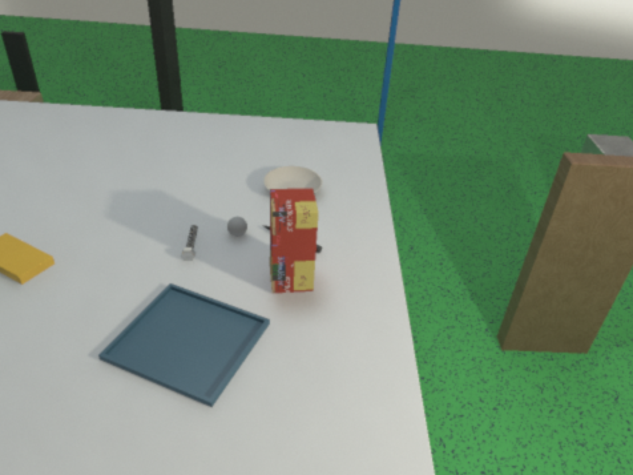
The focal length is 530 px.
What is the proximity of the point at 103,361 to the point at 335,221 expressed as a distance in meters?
0.559

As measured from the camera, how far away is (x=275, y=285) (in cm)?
100.4

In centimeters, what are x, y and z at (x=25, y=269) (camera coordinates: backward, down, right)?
(-100.8, 5.8, -53.5)

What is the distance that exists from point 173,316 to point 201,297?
2.30 inches

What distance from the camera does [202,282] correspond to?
40.61 inches

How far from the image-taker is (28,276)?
39.69 inches

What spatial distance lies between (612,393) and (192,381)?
180.6 centimetres

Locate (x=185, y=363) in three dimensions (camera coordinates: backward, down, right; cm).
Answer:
(-87.8, 20.3, -21.0)

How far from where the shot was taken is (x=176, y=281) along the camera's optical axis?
3.382ft

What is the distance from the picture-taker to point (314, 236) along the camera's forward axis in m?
0.943

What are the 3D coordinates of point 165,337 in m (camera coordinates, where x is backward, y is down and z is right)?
(-0.919, 0.168, -0.254)

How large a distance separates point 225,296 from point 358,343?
0.265m

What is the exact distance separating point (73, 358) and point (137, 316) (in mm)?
116

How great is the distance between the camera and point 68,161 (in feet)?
4.429

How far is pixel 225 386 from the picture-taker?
0.846m

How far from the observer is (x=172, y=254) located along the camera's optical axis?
109.1 cm

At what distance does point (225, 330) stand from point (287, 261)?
0.530 ft

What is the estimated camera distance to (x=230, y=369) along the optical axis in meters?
0.863
